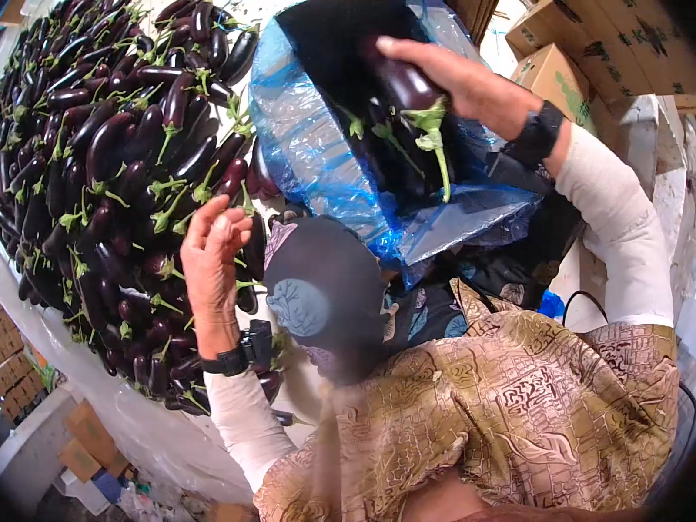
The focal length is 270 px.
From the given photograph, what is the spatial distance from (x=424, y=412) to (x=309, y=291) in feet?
0.55

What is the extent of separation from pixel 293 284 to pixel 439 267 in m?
0.32

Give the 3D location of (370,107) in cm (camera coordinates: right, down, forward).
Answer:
(4.0, -24.8, 38.2)

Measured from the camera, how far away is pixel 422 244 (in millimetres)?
283

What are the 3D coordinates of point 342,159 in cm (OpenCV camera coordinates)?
(-0.6, -12.5, 31.4)

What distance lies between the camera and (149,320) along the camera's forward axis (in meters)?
0.66

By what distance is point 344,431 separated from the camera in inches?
9.87

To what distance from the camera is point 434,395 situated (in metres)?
0.23

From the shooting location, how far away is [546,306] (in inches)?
24.95

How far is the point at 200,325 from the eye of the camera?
10.92 inches

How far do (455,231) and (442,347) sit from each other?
0.480 ft

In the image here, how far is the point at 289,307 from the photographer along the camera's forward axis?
206mm

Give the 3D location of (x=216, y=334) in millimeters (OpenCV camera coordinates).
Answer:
(-155, 90, 284)

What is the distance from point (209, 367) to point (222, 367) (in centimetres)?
1.9

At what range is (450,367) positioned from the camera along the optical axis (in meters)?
0.27

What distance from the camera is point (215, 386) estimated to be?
28.8cm
